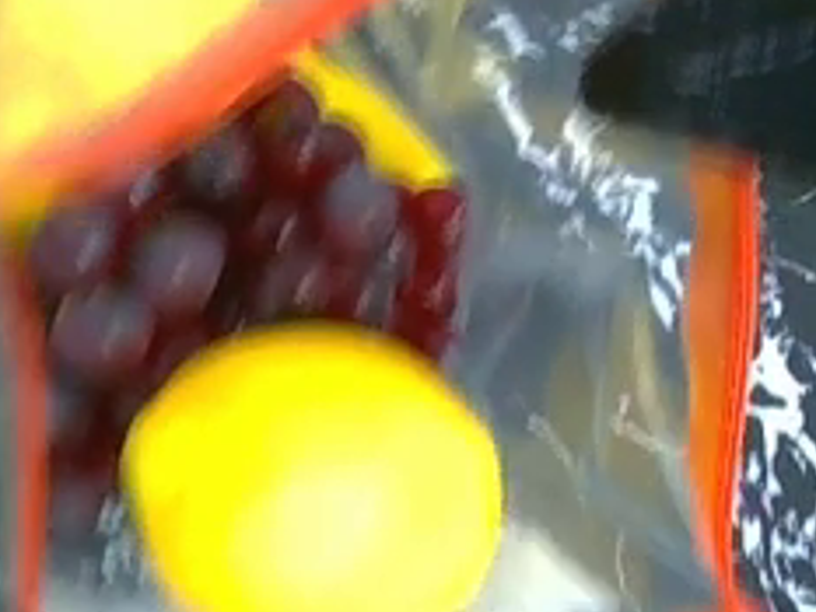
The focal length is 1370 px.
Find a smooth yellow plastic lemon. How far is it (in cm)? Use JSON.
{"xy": [313, 480], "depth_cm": 26.4}
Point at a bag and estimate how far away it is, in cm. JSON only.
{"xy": [85, 64], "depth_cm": 26.9}
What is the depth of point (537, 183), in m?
0.460
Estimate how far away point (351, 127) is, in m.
0.339
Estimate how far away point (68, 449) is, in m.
0.313
